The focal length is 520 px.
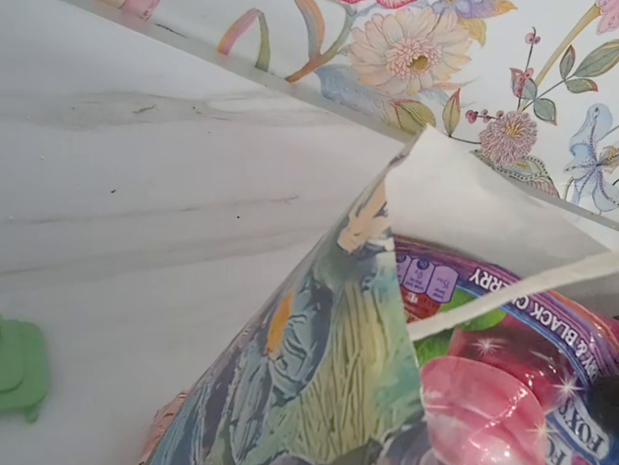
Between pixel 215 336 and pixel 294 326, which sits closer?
pixel 294 326

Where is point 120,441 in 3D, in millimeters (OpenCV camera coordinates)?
(-104, 116, 340)

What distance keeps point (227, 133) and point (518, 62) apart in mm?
351

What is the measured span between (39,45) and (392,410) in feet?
1.499

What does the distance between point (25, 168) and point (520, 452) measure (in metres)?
0.376

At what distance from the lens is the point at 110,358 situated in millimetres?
365

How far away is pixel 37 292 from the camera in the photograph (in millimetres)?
372

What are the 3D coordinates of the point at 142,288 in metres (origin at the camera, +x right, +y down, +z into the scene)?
(-0.106, 0.037, 0.398)

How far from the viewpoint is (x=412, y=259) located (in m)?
0.168

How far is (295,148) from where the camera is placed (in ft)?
1.761

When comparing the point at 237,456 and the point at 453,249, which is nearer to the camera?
the point at 237,456

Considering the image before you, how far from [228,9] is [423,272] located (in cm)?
46.4

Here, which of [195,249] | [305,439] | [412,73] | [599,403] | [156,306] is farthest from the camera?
[412,73]

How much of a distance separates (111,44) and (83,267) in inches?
8.14

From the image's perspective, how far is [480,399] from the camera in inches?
5.94

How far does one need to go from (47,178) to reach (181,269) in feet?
0.330

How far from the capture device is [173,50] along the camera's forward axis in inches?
21.15

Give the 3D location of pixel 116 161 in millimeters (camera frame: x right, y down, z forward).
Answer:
(-135, -48, 448)

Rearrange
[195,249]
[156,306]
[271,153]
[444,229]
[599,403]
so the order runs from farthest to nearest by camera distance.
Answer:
[271,153] > [195,249] > [156,306] > [444,229] > [599,403]

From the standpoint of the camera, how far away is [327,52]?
1.949ft

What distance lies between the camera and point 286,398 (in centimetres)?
14.3

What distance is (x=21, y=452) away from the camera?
1.055 feet

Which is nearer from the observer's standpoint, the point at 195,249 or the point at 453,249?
the point at 453,249
